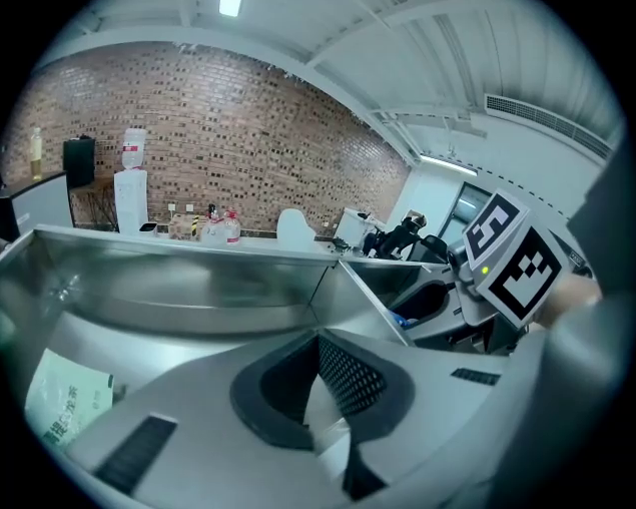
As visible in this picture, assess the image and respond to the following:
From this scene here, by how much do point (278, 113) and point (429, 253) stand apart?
3.467 m

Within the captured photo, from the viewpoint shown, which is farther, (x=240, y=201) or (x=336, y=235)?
(x=336, y=235)

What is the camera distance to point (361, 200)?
160.17 inches

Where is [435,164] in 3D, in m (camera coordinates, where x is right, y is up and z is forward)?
(3.800, 2.905, 3.699)

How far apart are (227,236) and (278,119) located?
7.028 ft

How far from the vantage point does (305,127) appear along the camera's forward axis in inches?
90.31

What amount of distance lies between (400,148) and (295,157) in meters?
3.158

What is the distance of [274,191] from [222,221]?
1304 mm

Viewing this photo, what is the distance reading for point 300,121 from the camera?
2.191 m

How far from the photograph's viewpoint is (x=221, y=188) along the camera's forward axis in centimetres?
223.7

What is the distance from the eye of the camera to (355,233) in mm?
3901

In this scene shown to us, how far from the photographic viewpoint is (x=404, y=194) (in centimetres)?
468.9

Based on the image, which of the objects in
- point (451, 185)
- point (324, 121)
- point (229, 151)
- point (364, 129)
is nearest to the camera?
point (229, 151)

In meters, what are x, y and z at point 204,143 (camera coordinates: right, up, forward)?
(-1.761, 1.699, 1.691)

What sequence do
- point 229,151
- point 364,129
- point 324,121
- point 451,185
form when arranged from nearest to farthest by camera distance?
point 229,151 → point 324,121 → point 364,129 → point 451,185

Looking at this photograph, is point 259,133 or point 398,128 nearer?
point 259,133

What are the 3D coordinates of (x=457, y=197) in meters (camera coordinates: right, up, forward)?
(4.233, 1.707, 3.430)

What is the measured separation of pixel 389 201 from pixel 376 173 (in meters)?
1.355

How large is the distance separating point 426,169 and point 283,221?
489.6 cm

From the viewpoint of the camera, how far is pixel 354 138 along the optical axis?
2.853 m

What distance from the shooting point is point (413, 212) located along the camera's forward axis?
9.476 feet

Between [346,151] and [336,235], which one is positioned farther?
[336,235]

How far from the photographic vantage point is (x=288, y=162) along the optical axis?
2.559 metres
